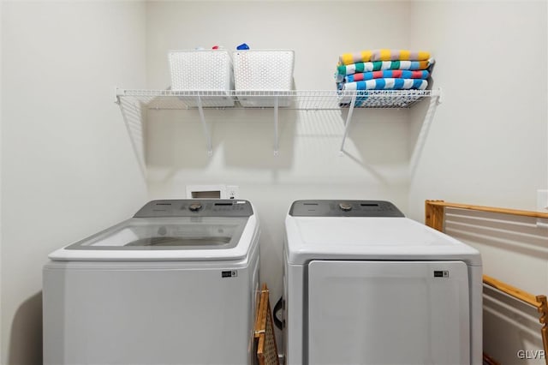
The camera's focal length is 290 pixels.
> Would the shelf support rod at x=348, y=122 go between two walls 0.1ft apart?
yes
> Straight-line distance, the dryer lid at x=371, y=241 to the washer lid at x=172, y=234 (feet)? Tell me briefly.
It comes to 2.4ft.
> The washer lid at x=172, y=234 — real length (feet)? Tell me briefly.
close to 2.6ft
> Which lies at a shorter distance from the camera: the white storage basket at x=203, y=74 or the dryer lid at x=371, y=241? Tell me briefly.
That's the dryer lid.
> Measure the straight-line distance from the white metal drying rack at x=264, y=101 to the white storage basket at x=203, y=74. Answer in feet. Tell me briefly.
My estimate is 1.0ft.
